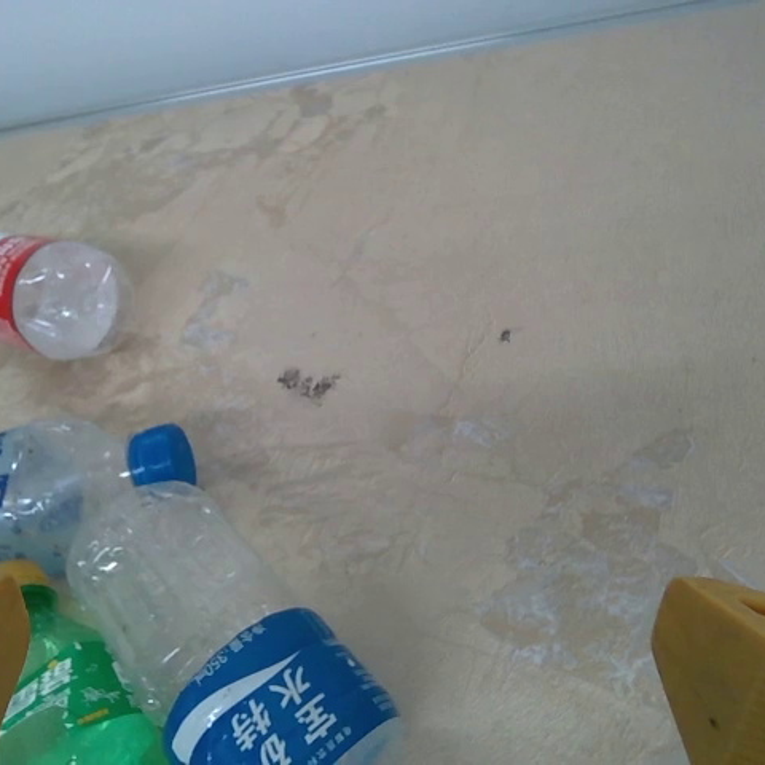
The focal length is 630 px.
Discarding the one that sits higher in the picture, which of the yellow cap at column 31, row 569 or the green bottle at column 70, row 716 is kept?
The green bottle
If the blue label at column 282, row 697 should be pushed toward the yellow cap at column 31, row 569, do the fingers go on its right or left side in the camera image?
Right
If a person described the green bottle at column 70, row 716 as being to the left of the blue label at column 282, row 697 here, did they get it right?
Yes
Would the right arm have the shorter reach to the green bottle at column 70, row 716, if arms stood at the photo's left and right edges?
No
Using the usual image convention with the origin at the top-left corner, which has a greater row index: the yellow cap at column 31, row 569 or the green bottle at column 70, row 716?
The green bottle
